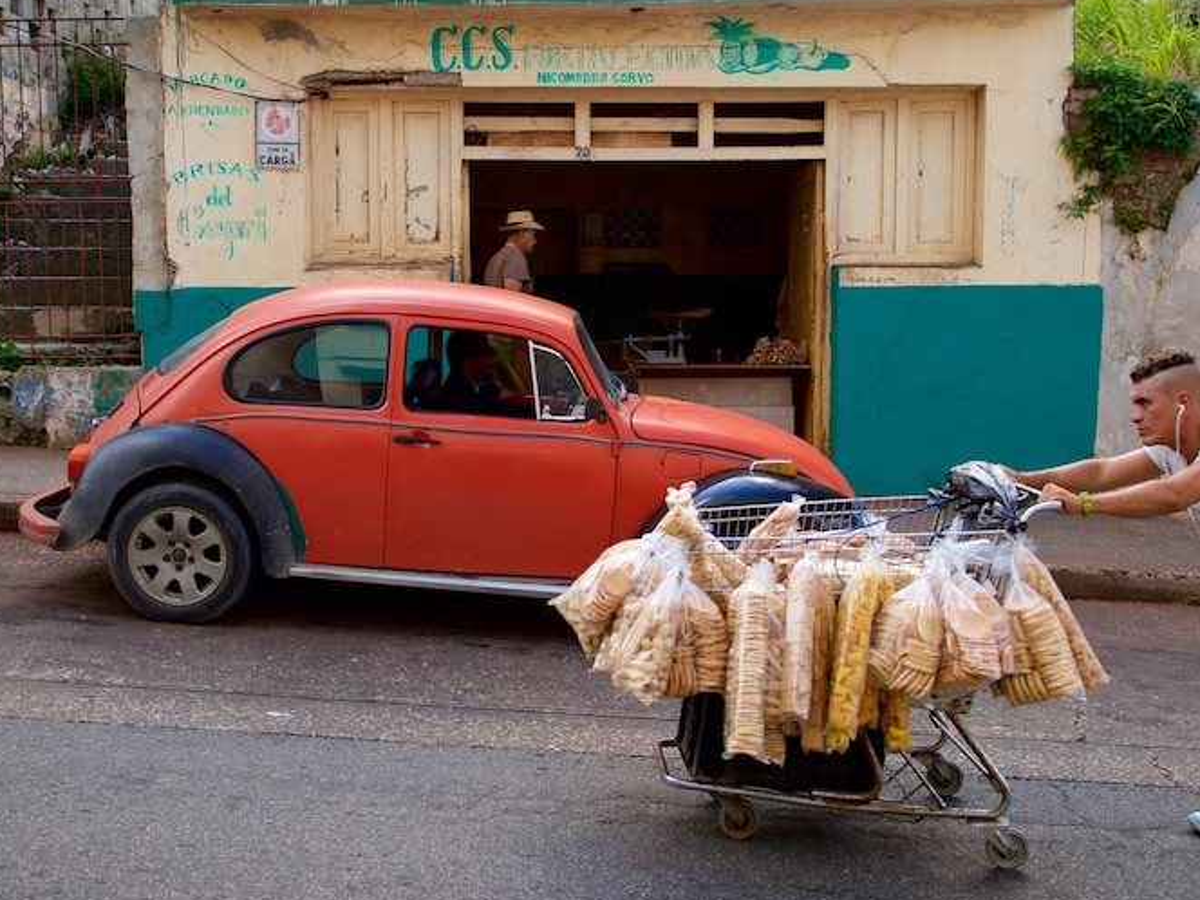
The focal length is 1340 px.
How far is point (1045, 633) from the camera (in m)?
3.617
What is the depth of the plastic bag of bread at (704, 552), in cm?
379.9
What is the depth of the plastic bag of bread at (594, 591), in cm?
376.4
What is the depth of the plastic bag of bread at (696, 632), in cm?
367.2
